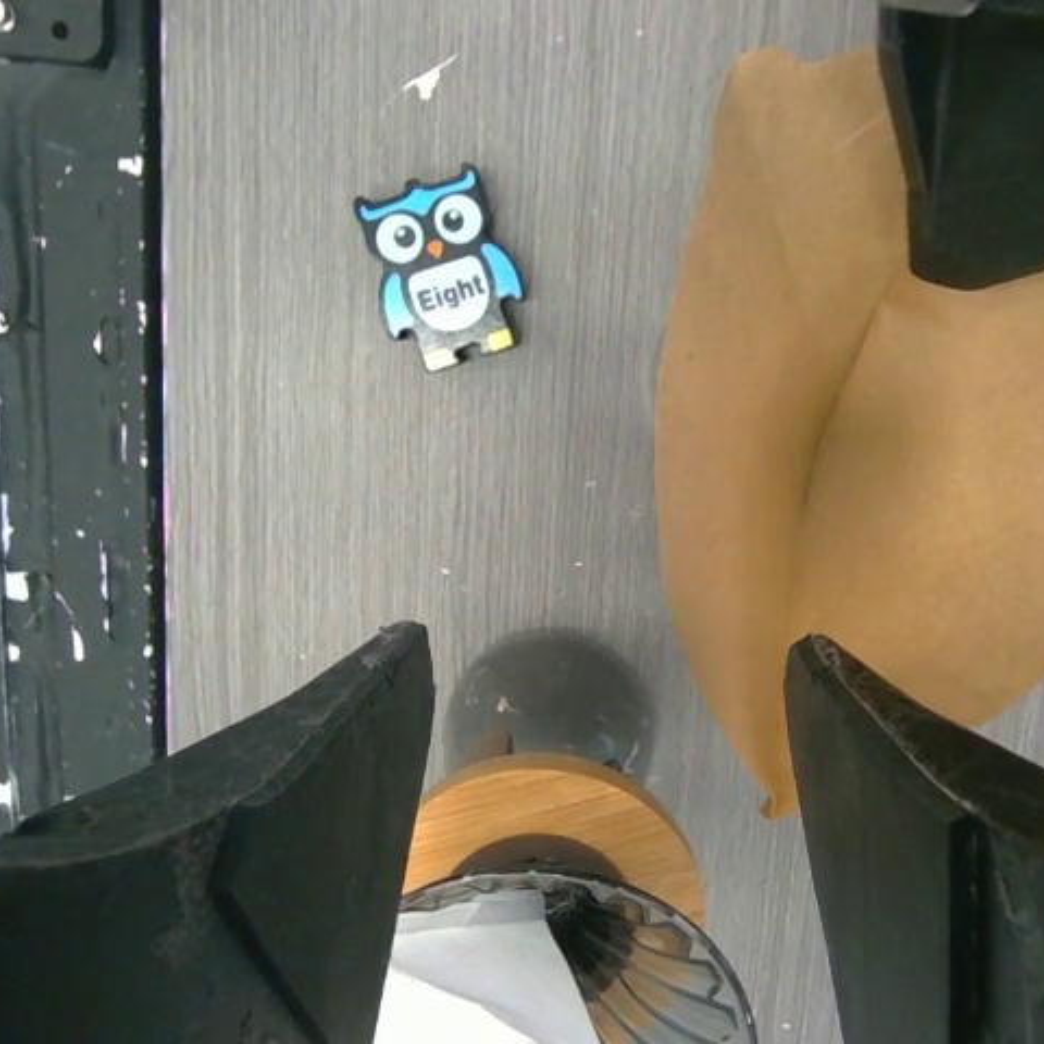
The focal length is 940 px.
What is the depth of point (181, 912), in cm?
6.4
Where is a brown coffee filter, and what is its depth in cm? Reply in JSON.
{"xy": [934, 446], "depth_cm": 17.2}
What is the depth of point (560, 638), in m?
0.406
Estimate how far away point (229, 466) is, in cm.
38.5
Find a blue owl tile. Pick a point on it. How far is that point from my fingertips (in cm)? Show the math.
Where the fingertips would meet: pixel (606, 648), depth ≈ 14.9 cm
Blue owl tile: pixel (449, 270), depth ≈ 35.5 cm
Forward = object depth - fingertip depth = 35.5 - 14.9 = 20.6 cm
Right of the fingertips ≈ -6.4 cm
Down from the fingertips ≈ -11.7 cm
Distance = sqrt(forward^2 + right^2 + down^2) = sqrt(20.6^2 + (-6.4)^2 + (-11.7)^2) = 24.5 cm
